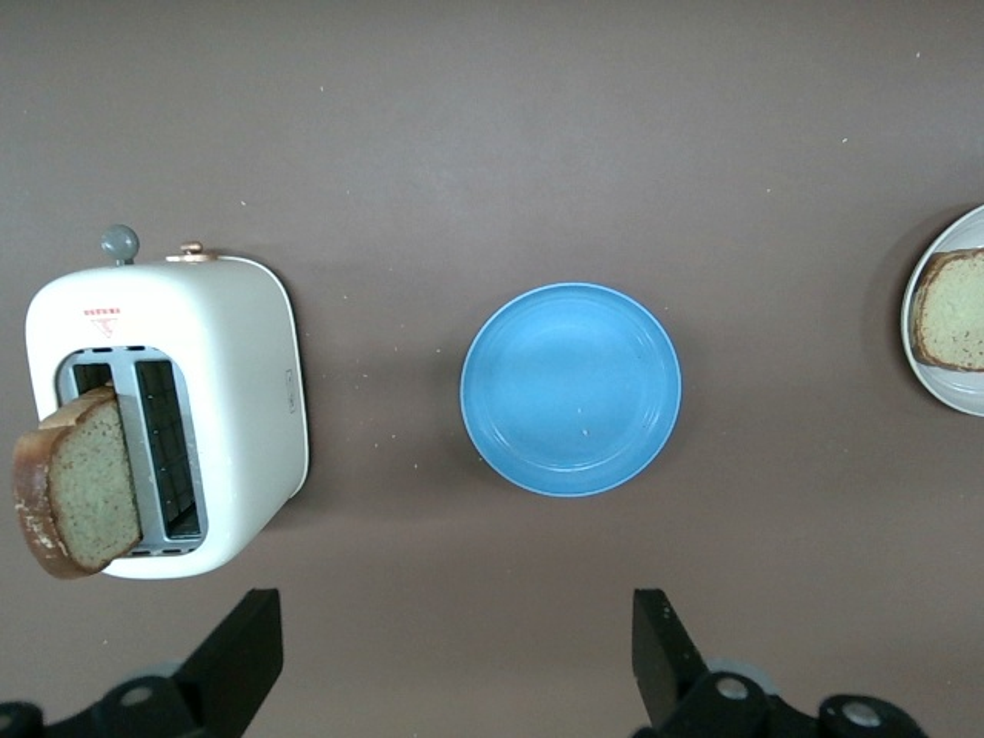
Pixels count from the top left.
Would a small move of the gripper to the camera's right take it farther from the slice @ (77, 485)?

yes

If a pan meant to centre the toaster @ (232, 386) went the wrong way, which edge of the view would the toaster @ (232, 386) drift toward, left or right?

left

A gripper heading camera-left to come level with the slice @ (77, 485) halts here. Which error is this, stopped short or overshot?

stopped short

